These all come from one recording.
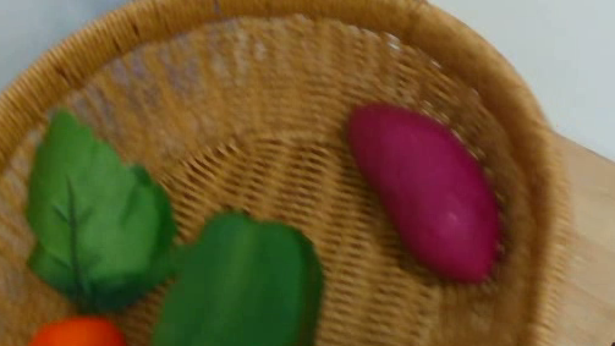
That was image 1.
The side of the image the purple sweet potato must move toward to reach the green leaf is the left.
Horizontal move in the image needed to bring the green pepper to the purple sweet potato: right.
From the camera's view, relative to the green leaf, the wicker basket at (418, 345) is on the right.
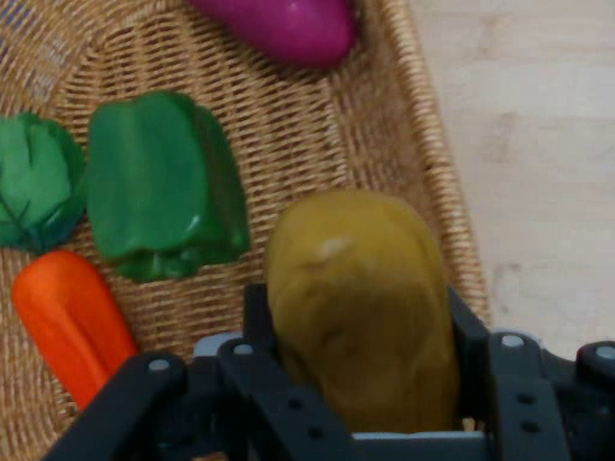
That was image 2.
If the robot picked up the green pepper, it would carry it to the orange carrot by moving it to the left in the frame.
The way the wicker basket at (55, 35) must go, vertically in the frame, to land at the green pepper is down.
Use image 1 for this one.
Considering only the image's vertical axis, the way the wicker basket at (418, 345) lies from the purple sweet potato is down.
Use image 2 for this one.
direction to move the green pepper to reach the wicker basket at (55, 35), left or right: left
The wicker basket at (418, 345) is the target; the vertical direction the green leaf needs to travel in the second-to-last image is down.
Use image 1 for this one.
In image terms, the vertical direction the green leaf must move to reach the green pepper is down.
